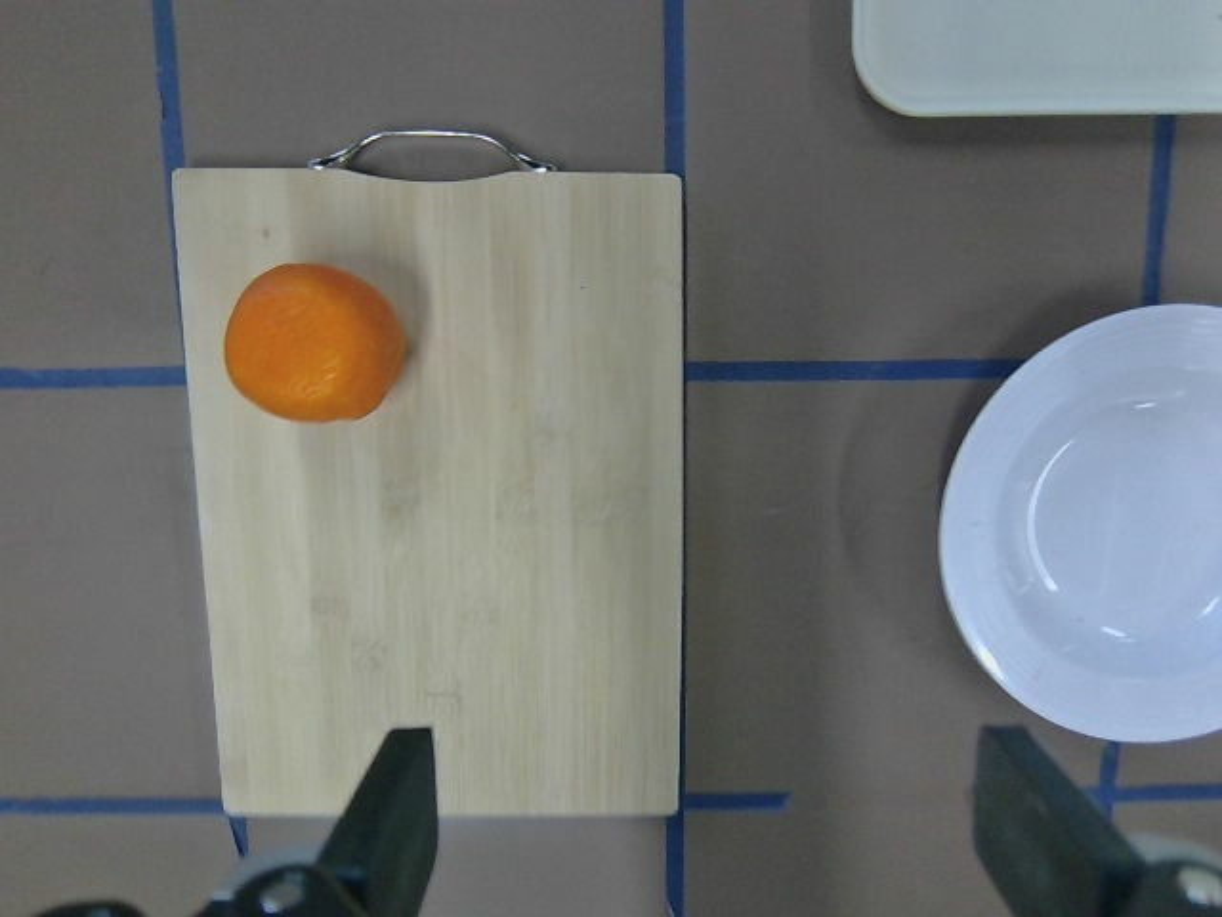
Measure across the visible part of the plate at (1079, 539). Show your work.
Real size ~ 20.3 cm
Edge pixels: (1080, 329), (1080, 730)
Apparent size = 730 - 329 = 401 px
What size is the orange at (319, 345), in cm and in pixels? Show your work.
Real size ~ 7.3 cm
Edge pixels: (232, 316), (400, 373)
Apparent size = sqrt((400 - 232)**2 + (373 - 316)**2) = 177 px
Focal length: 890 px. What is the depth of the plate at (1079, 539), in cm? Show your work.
Depth = focal length * real size / apparent size = 890 * 20.3 / 401 = 45.1 cm
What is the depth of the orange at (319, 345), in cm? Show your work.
Depth = focal length * real size / apparent size = 890 * 7.3 / 177 = 36.7 cm
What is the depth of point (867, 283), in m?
0.445
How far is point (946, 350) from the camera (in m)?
0.452
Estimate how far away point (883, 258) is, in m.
0.442
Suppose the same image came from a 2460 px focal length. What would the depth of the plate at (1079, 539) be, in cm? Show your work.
Depth = focal length * real size / apparent size = 2460 * 20.3 / 401 = 124.5 cm
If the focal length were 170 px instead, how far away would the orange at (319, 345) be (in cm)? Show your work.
Depth = focal length * real size / apparent size = 170 * 7.3 / 177 = 7.0 cm
